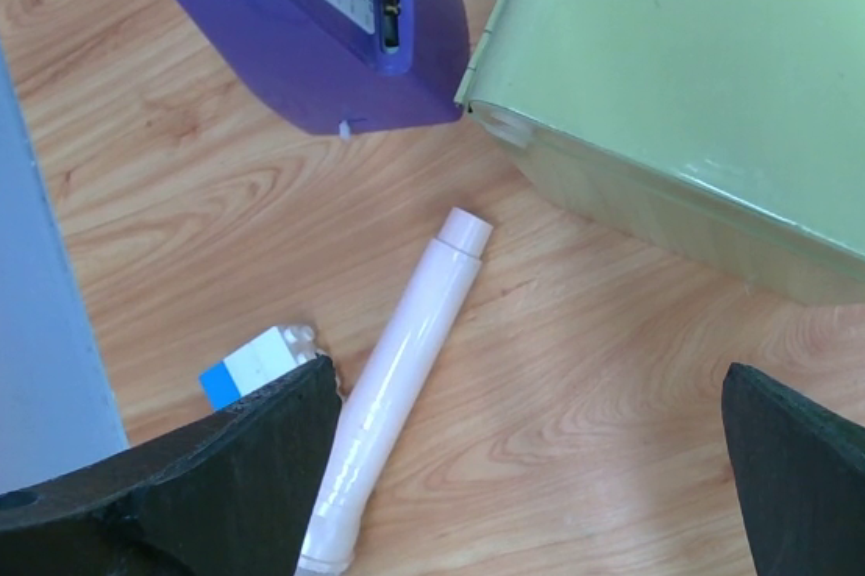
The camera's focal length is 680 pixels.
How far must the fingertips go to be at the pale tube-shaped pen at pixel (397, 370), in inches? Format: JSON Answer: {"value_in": 9.0}
